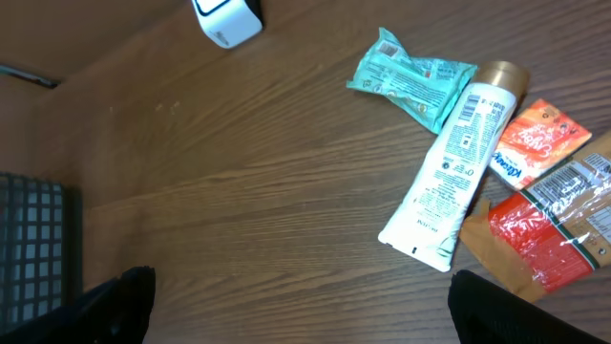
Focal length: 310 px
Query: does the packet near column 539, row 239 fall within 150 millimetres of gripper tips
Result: No
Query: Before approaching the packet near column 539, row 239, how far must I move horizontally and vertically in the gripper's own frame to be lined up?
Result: 199 millimetres right and 89 millimetres down
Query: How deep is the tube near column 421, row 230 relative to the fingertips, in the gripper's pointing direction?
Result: 183 millimetres
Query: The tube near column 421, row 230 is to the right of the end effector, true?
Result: Yes
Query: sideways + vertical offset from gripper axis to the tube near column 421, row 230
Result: 117 millimetres right and 110 millimetres down
